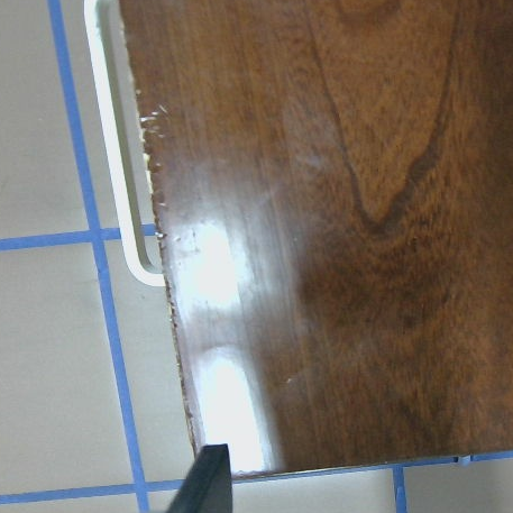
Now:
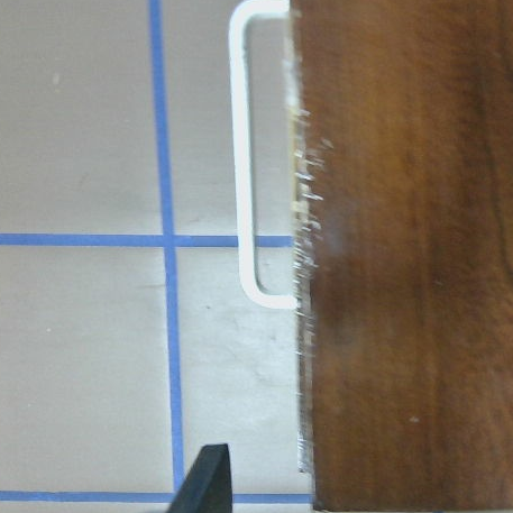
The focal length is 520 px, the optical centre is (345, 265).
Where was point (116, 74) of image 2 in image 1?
[22, 74]
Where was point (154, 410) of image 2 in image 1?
[104, 404]
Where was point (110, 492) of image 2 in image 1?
[72, 489]
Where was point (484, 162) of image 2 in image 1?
[325, 110]
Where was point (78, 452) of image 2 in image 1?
[35, 453]
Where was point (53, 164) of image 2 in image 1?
out of view
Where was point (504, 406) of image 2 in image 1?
[382, 358]
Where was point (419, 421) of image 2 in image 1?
[295, 381]
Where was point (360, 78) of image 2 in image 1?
[186, 37]
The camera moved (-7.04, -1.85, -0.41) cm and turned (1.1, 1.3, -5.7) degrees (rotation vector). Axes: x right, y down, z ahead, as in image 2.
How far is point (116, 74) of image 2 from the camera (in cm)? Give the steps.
In image 1: (22, 74)
Lens distortion: small
Without the rotation = (22, 74) rotated by (-1.1, -1.3, 5.7) degrees = (28, 51)
Shift in x = 28 − 116 = -88 px
Pixels from centre = 28 − 345 = -317 px
Depth = (focal length × move right − pixels from centre × move ahead) / shift = (520 × (-7.04) − (-317) × (-0.41)) / (-88) = (-3660.8 − 129.97) / (-88) = -3790.77 / (-88) = 43.1 cm
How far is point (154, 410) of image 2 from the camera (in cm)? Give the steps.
In image 1: (104, 404)
Lens distortion: small
Without the rotation = (104, 404) rotated by (-1.1, -1.3, 5.7) degrees = (75, 391)
Shift in x = 75 − 154 = -79 px
Pixels from centre = 75 − 345 = -270 px
Depth = (focal length × move right − pixels from centre × move ahead) / shift = (520 × (-7.04) − (-270) × (-0.41)) / (-79) = (-3660.8 − 110.7) / (-79) = -3771.5 / (-79) = 47.7 cm
